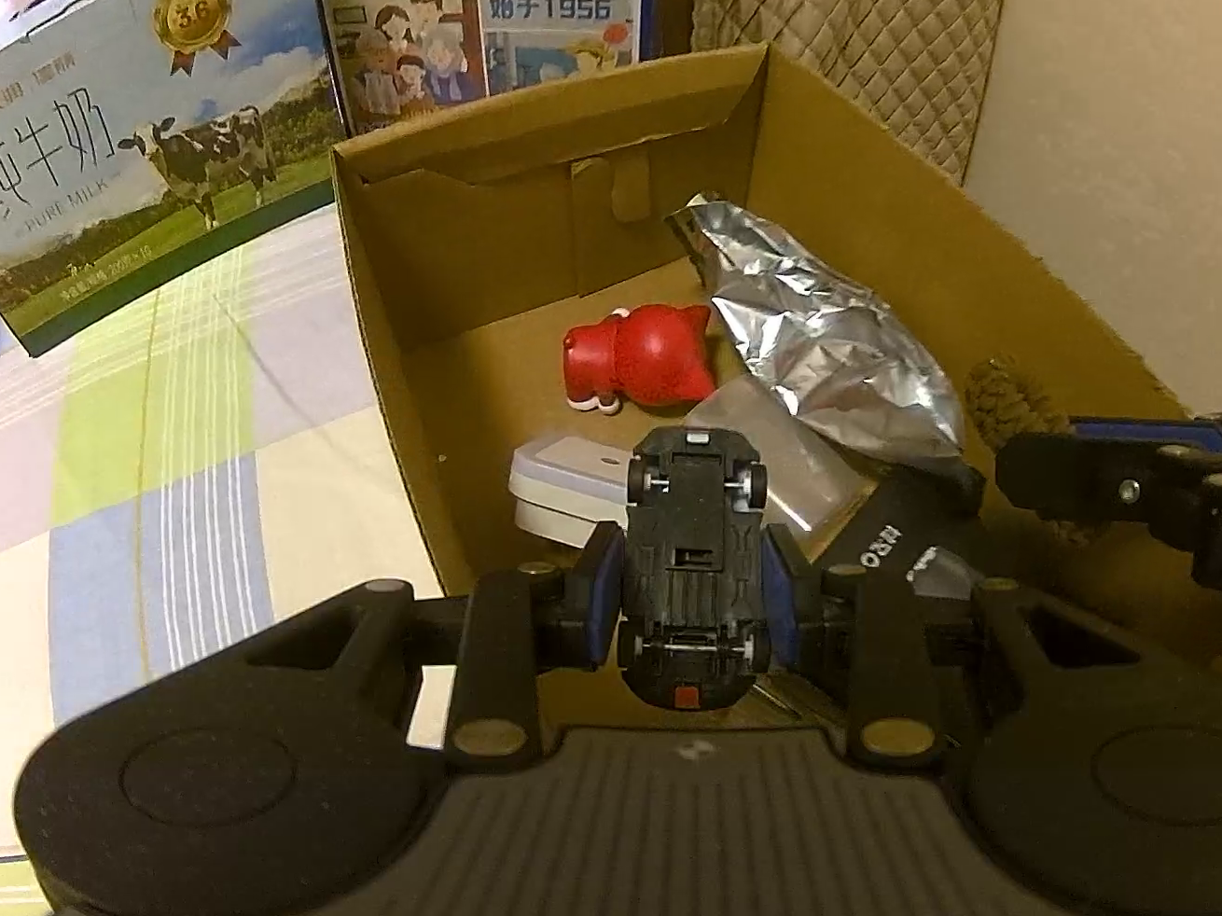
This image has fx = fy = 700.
teleop here, will the silver foil bag fit between the pads at 10 cm open?
[A] No
[B] Yes
-> B
Say the depth of the cardboard box @ column 500, row 224.
[A] 31.0 cm
[B] 16.3 cm
-> A
please estimate depth for the silver foil bag
[A] 13.8 cm
[B] 29.3 cm
-> B
